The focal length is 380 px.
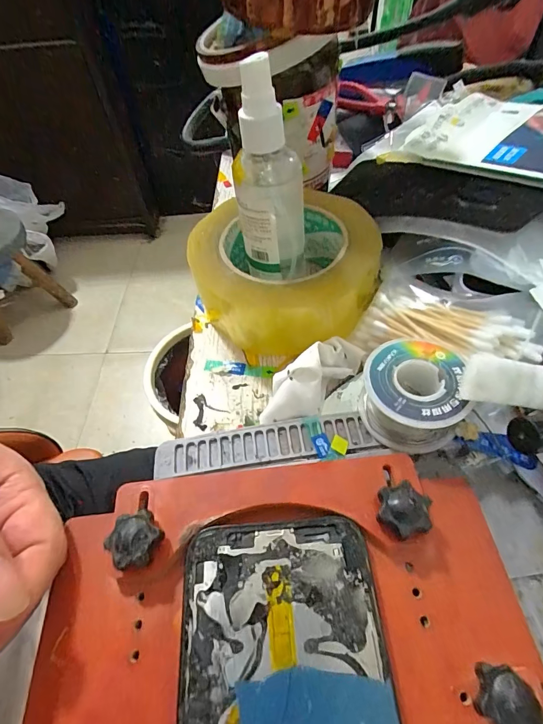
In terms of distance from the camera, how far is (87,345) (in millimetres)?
1220

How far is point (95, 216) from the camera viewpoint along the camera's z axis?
57.88 inches

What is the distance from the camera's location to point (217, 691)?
13.9 cm

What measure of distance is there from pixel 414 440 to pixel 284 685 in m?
0.122

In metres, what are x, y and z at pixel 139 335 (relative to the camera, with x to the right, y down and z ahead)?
(-0.427, -0.085, 1.229)

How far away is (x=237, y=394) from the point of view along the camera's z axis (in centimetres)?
24.0

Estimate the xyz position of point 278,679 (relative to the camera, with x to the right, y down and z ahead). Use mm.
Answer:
(3, 116, 139)

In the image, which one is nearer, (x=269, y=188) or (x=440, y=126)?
(x=269, y=188)

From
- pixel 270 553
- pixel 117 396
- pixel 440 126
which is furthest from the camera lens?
pixel 117 396

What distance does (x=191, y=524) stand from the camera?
0.562ft

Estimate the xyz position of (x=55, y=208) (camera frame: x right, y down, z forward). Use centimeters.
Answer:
(-77.1, -54.6, 135.6)

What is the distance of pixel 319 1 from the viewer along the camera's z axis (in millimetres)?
230

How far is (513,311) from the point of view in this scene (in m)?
0.202

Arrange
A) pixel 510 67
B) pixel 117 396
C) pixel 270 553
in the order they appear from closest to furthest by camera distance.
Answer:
1. pixel 270 553
2. pixel 510 67
3. pixel 117 396

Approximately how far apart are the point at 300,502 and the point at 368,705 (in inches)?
2.87

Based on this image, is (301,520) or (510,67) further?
(510,67)

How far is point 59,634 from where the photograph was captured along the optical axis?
0.157 m

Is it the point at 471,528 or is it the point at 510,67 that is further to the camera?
the point at 510,67

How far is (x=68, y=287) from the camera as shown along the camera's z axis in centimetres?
134.0

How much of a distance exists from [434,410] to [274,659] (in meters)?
0.123

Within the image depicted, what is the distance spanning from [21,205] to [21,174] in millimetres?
134

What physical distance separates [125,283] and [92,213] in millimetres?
316

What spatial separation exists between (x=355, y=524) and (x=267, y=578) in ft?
0.146
